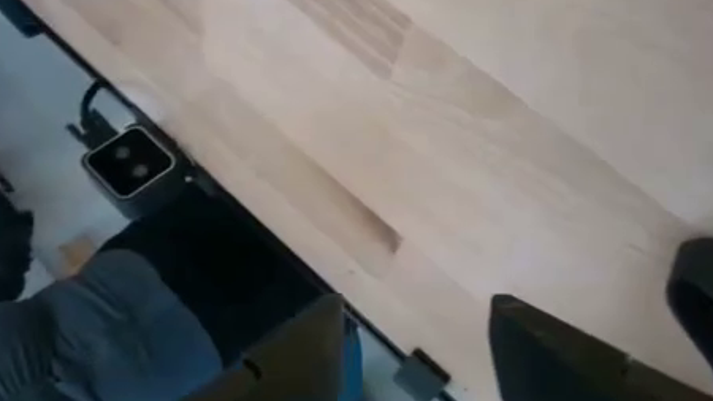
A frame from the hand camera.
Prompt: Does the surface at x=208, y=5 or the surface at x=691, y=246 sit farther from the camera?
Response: The surface at x=208, y=5

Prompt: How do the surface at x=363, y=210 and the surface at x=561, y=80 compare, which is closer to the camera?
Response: The surface at x=561, y=80

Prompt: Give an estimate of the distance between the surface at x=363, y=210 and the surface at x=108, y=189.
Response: ~18.8 centimetres

